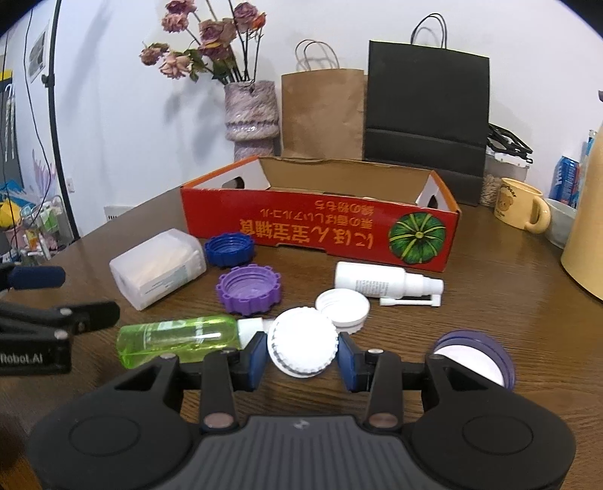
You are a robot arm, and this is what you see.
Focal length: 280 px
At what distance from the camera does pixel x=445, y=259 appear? 27.1 centimeters
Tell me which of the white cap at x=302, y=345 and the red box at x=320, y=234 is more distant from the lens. The red box
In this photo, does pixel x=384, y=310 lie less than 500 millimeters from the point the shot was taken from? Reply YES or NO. YES
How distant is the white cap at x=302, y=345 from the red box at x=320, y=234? 18.3 centimeters
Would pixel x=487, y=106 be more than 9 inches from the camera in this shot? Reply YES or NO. YES
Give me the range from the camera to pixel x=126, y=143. 87.1 centimeters
